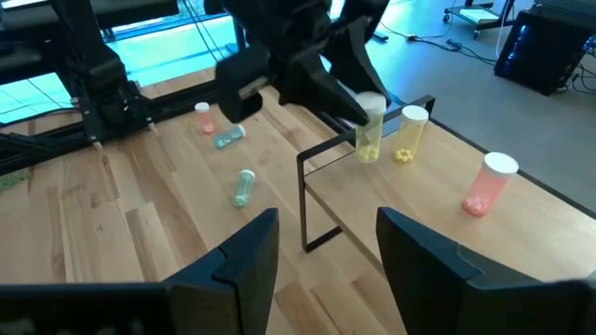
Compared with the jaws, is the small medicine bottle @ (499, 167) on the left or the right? Right.
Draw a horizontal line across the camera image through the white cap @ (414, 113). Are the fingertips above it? No.
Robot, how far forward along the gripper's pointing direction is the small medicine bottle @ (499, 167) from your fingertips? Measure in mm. 139 millimetres.
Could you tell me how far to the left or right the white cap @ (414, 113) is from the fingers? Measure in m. 0.101 metres to the right.
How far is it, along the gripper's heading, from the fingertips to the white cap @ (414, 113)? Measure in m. 0.211 metres.
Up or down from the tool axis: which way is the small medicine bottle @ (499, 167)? Down.
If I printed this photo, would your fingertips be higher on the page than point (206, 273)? Yes.
